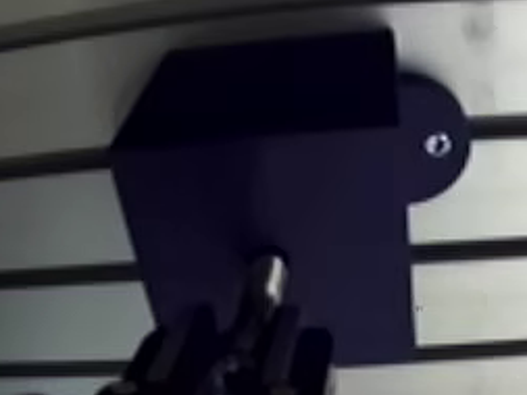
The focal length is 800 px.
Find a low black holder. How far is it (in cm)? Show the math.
Pixel: (284, 146)
Edge pixels: (113, 141), (407, 206)
Apparent span = sqrt((407 - 113)**2 + (206 - 141)**2) = 301 px
Physical span ~ 7.8 cm
Depth = focal length * physical span / apparent span = 800 * 7.8 / 301 = 20.7 cm
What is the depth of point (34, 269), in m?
0.305
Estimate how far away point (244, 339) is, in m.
0.176
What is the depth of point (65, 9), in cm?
23.6
